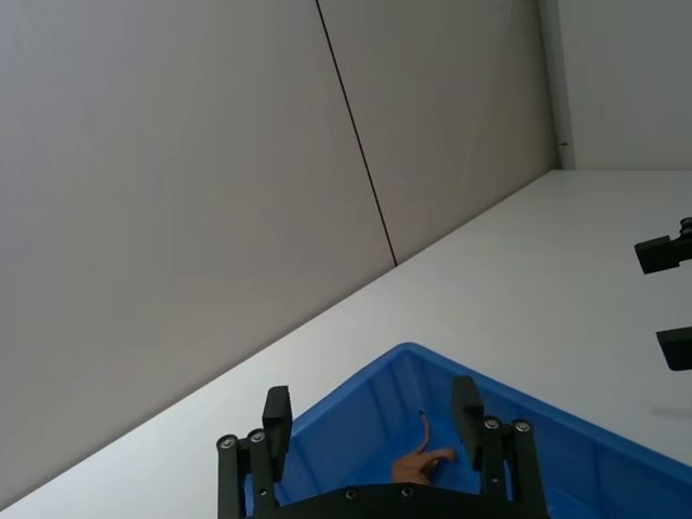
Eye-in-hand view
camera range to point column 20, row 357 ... 0.423 m
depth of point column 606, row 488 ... 0.245 m
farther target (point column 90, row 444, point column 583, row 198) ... point column 583, row 198
